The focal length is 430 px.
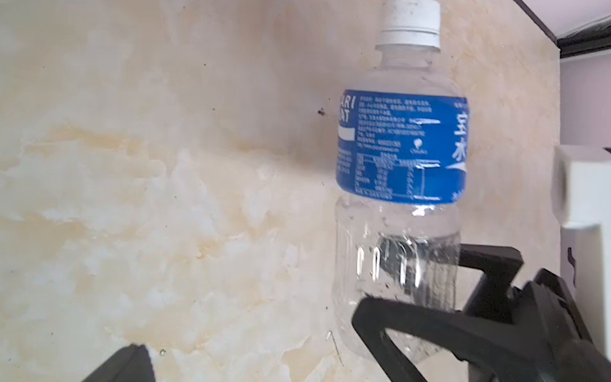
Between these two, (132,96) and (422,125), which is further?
(132,96)

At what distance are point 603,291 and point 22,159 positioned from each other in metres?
0.293

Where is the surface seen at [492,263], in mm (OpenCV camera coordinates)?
(106, 37, 240)

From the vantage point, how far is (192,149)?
311mm

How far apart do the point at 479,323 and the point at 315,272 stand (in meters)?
0.210

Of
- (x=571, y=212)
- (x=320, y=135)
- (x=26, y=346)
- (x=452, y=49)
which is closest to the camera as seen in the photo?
(x=571, y=212)

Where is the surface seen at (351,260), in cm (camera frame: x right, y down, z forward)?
(2.3, 3.0, 21.1)

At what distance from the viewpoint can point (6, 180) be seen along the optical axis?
248 mm

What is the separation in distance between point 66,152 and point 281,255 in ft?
0.548

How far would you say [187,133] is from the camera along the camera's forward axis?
1.010 ft

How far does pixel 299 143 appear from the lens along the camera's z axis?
369 mm

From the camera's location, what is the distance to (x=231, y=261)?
332mm

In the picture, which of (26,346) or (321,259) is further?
(321,259)

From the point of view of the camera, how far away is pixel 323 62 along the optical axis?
1.262ft

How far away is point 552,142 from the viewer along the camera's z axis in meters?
0.721

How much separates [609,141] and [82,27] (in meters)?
0.840

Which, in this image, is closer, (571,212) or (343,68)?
(571,212)

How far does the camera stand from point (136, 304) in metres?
0.292

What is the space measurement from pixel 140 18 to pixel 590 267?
0.290 metres

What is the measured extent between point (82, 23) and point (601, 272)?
0.302 metres

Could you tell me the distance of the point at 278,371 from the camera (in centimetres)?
36.1

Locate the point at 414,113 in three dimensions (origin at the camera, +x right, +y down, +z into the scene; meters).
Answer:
(0.048, -0.032, 0.180)

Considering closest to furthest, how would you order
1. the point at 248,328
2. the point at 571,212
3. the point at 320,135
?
1. the point at 571,212
2. the point at 248,328
3. the point at 320,135
